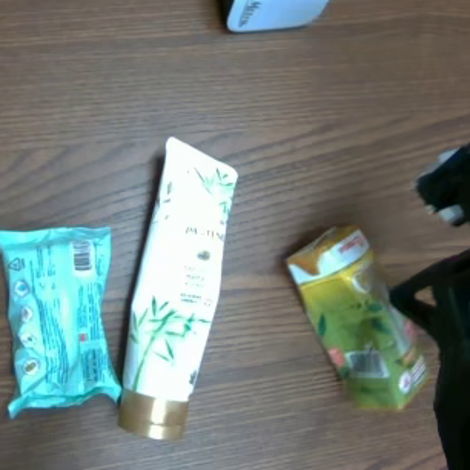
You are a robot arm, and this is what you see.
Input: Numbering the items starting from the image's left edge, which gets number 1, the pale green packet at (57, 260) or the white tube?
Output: the pale green packet
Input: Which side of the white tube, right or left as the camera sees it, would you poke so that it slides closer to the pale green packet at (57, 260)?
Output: right
